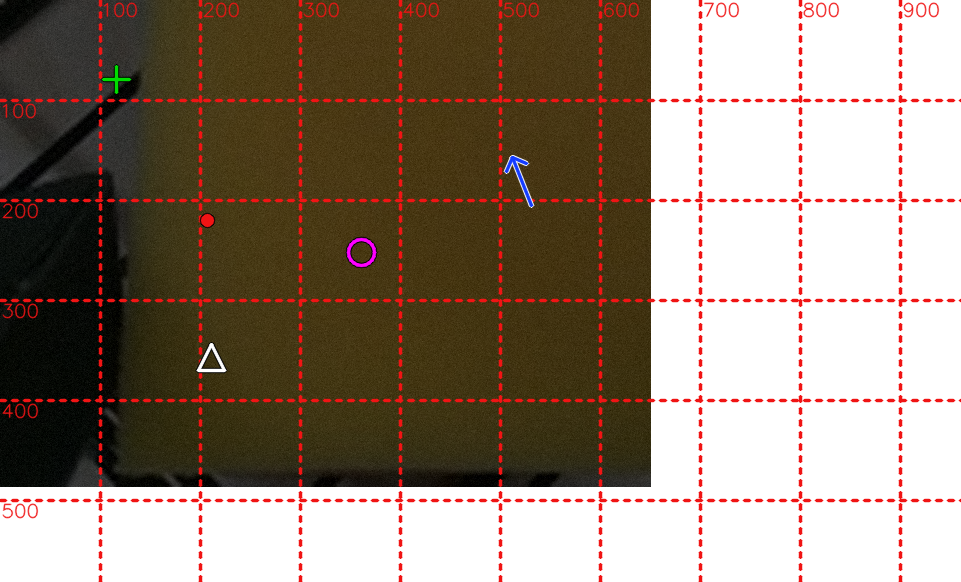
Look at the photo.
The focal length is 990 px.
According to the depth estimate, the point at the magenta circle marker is 3.2 inches from the camera.
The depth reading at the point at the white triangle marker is 3.2 inches.
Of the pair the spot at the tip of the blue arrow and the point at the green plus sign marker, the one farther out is the point at the green plus sign marker.
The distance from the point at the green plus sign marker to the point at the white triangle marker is 3.6 inches.
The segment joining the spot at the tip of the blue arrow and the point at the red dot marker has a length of 1.0 inches.
